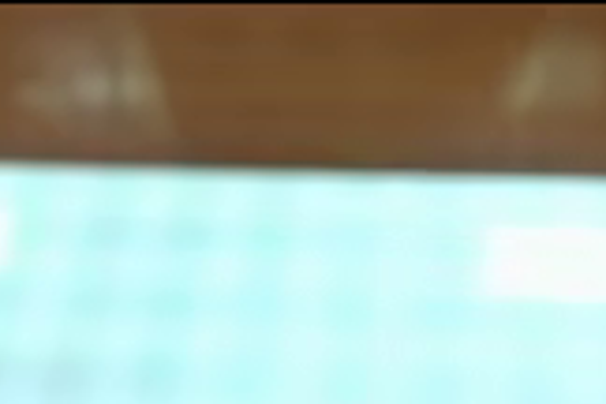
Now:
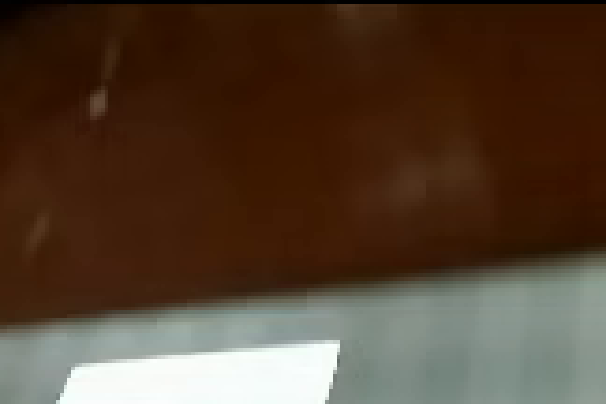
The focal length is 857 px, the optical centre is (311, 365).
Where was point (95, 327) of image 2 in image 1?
out of view
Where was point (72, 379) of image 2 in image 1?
out of view
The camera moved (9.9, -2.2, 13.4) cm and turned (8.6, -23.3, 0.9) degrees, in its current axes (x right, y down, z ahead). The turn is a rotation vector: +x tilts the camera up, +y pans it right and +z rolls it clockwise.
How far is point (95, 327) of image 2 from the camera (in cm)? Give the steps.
In image 1: out of view, so can't triangulate
Depth ≈ 84.8 cm
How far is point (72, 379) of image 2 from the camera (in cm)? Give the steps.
In image 1: out of view, so can't triangulate
Depth ≈ 82.3 cm
